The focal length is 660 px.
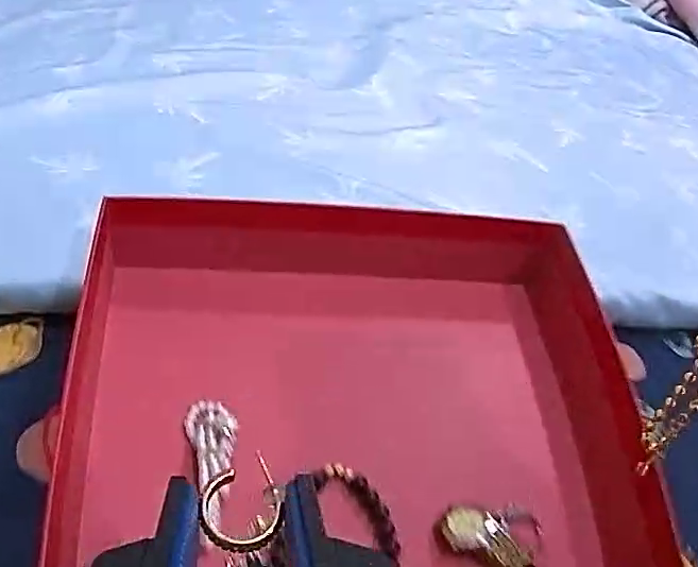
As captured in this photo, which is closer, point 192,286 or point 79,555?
point 79,555

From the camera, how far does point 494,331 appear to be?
1.139 feet

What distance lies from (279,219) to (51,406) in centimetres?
14.6

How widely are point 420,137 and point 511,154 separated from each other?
0.251 ft

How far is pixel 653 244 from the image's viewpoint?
44.9 cm

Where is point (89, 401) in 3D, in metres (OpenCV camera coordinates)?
(-0.110, 0.051, 0.261)

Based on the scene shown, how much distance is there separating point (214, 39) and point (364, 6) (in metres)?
0.23

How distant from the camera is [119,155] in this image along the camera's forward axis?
0.41 metres

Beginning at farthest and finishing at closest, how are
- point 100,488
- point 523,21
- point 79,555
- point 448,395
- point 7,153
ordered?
point 523,21 > point 7,153 > point 448,395 > point 100,488 > point 79,555

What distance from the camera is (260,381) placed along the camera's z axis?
29.8cm

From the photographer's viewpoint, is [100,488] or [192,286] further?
[192,286]

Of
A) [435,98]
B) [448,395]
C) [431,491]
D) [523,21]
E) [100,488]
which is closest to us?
[100,488]

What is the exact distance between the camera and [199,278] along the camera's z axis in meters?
0.33

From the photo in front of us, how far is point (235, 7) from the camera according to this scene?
2.274 feet

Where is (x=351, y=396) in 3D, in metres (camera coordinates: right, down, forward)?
(0.001, 0.053, 0.302)

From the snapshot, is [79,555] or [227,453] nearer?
[79,555]

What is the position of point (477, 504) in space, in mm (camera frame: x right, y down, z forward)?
(60, 97, 276)

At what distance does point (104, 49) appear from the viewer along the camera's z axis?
55.1cm

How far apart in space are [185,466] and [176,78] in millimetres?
360

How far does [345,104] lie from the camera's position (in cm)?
52.4

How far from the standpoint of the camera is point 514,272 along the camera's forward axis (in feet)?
1.20

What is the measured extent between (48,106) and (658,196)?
49.6 cm

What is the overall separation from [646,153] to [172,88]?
17.38 inches
